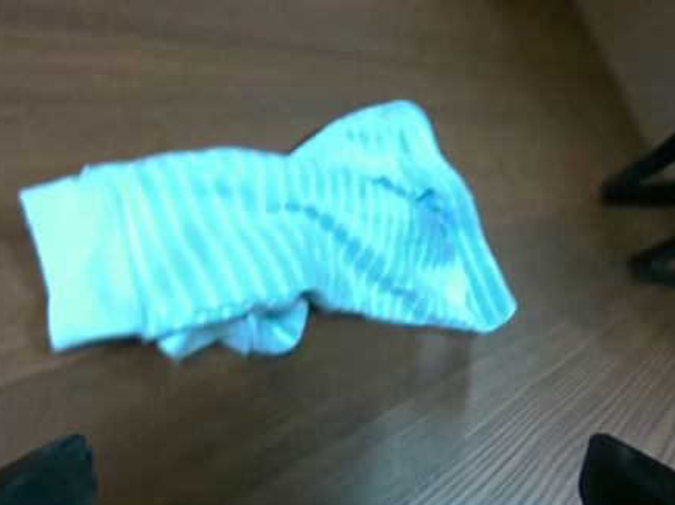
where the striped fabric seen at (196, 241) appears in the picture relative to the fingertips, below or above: Above.
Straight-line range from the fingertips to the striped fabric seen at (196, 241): 13.7 cm.
